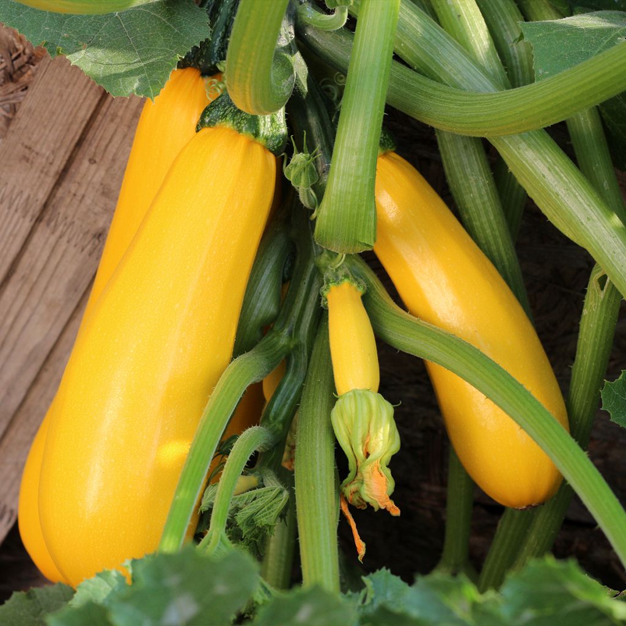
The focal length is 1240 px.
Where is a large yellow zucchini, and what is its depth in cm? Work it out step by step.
Pixel: (152, 358)
Endpoints: (68, 580), (236, 132)
Apparent size = sqrt((236 - 68)**2 + (580 - 132)**2) = 478 px
Physical size ~ 21.9 cm
Depth = focal length * physical size / apparent size = 1240 * 21.9 / 478 = 56.8 cm
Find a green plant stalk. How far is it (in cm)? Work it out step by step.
Pixel: (317, 472)
Endpoints: (317, 583), (324, 315)
Apparent size = sqrt((324 - 317)**2 + (583 - 315)**2) = 268 px
Physical size ~ 11.7 cm
Depth = focal length * physical size / apparent size = 1240 * 11.7 / 268 = 54.1 cm
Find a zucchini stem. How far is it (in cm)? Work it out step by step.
Pixel: (230, 481)
Endpoints: (204, 550), (257, 426)
Apparent size = sqrt((257 - 204)**2 + (550 - 426)**2) = 135 px
Physical size ~ 5.5 cm
Depth = focal length * physical size / apparent size = 1240 * 5.5 / 135 = 50.5 cm
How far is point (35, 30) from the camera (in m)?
0.585
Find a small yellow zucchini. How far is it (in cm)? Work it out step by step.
Pixel: (474, 319)
Endpoints: (389, 151), (539, 502)
Apparent size = sqrt((539 - 389)**2 + (502 - 151)**2) = 382 px
Physical size ~ 18.4 cm
Depth = focal length * physical size / apparent size = 1240 * 18.4 / 382 = 59.7 cm
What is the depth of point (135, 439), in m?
0.557
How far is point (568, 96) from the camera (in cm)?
52.1
